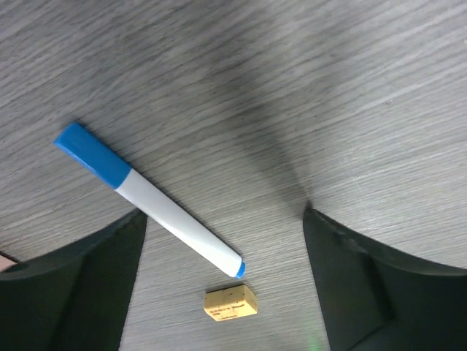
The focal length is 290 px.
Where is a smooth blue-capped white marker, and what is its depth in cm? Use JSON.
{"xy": [75, 140], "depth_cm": 11.4}
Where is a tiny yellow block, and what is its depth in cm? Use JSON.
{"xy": [232, 303], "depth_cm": 19.1}
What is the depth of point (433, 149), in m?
0.123
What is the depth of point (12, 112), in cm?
11.3
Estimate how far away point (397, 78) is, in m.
0.103
